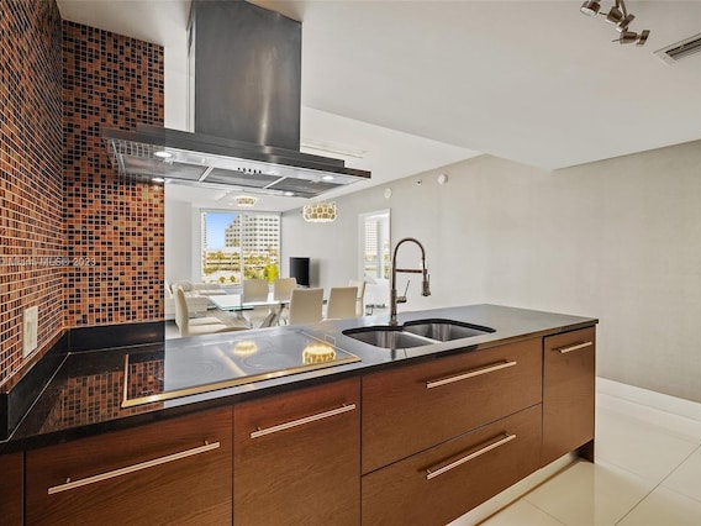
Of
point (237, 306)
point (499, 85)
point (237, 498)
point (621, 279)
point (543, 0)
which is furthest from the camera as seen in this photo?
point (237, 306)

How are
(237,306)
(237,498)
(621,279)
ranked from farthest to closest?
1. (237,306)
2. (621,279)
3. (237,498)

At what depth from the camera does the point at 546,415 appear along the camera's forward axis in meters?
1.97

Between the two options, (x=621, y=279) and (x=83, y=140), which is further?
(x=621, y=279)

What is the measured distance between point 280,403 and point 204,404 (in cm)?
23

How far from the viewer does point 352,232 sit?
23.0ft

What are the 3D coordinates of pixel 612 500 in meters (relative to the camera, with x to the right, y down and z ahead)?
(1.39, 1.26, 1.99)

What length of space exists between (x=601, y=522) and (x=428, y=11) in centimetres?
247

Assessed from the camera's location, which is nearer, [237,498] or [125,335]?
[237,498]

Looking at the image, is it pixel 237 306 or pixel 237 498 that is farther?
pixel 237 306

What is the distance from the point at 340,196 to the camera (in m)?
7.36

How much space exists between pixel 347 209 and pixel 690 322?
519 centimetres

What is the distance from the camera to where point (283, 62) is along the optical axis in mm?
1588

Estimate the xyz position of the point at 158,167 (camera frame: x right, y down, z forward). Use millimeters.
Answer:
(-751, -373, 1372)

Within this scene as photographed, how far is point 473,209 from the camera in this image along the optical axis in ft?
15.6

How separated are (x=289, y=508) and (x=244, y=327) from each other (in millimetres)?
3137

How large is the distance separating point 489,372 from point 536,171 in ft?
10.4

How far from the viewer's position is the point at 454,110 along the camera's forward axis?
244 cm

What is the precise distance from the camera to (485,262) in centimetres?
461

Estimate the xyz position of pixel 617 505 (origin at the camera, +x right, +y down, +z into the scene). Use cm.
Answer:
(139, 127, 195)

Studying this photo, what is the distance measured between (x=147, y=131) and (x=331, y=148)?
3159mm

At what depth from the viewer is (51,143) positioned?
49.7 inches

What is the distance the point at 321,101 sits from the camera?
235 cm
